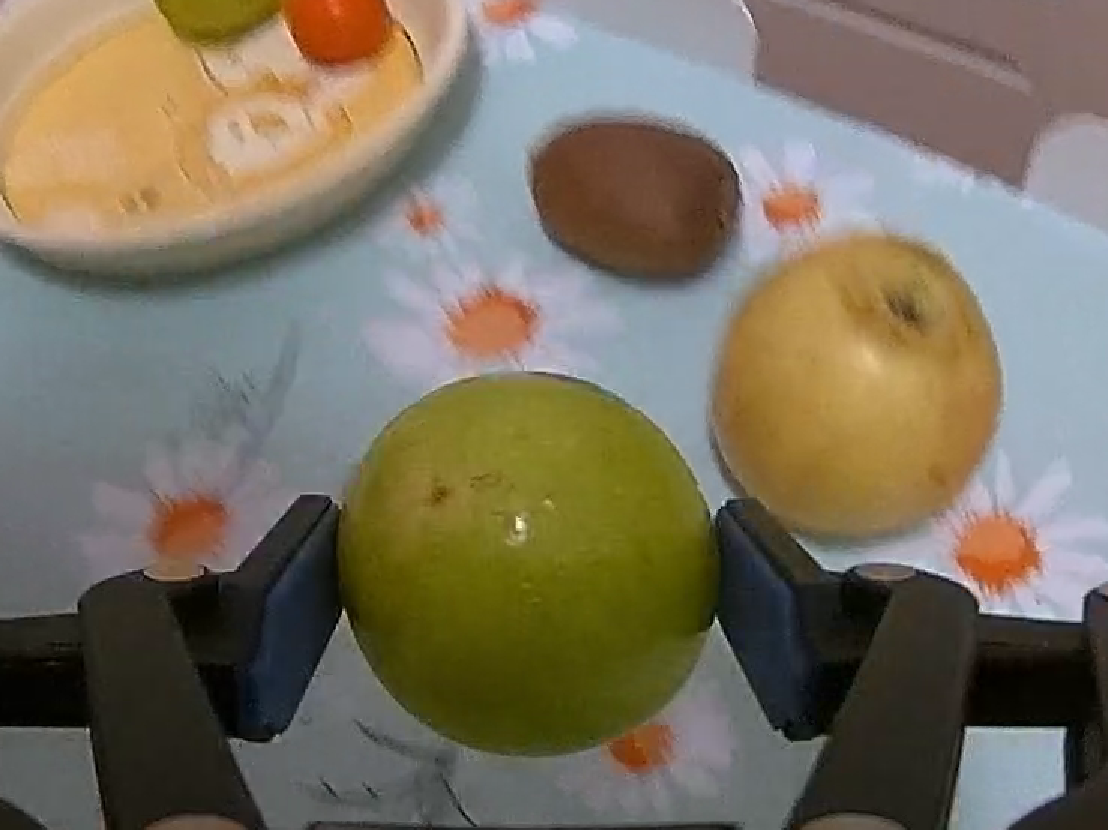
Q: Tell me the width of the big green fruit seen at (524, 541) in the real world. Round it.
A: 4 cm
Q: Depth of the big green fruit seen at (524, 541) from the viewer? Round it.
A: 11 cm
